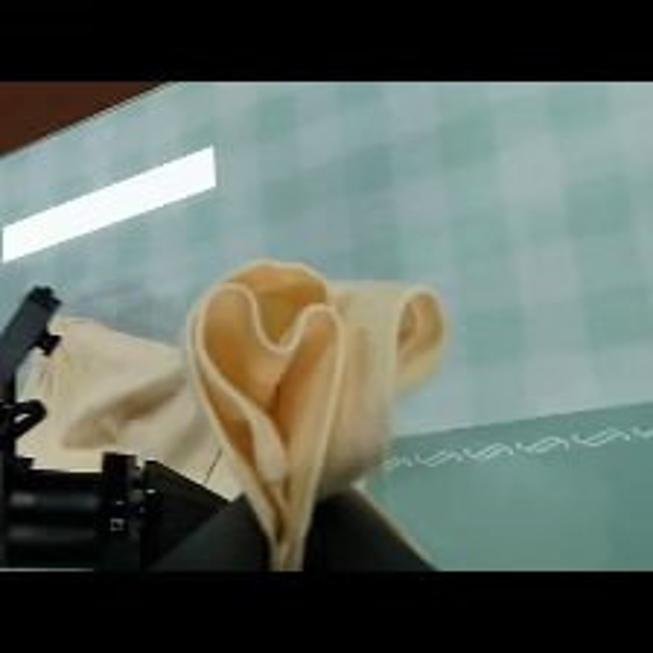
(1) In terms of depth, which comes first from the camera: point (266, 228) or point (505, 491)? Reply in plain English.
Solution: Point (505, 491), by the look of it.
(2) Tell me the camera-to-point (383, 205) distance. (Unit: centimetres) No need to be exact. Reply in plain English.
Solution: Maybe 51 cm.
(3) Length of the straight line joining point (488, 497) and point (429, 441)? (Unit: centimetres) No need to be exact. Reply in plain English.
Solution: Just about 5 cm.
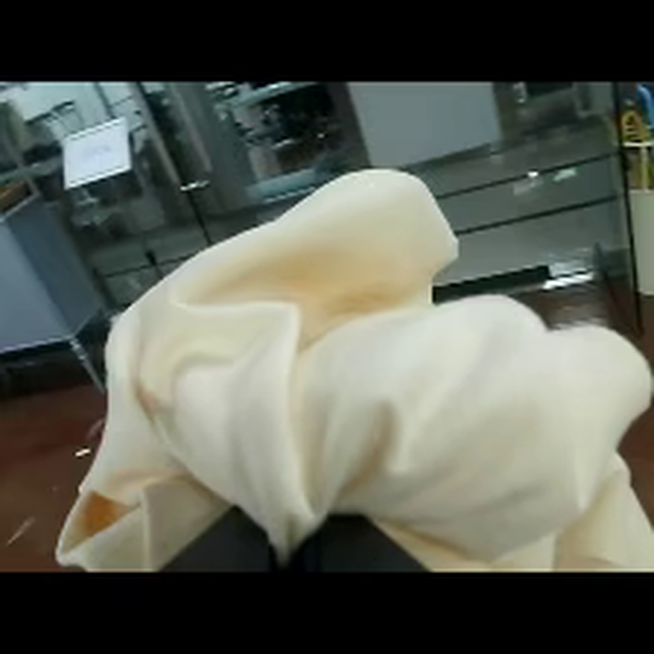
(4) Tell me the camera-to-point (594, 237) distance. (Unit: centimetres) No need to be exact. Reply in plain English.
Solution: Maybe 339 cm.
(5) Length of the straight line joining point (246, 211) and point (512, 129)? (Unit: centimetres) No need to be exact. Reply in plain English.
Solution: Just about 135 cm.
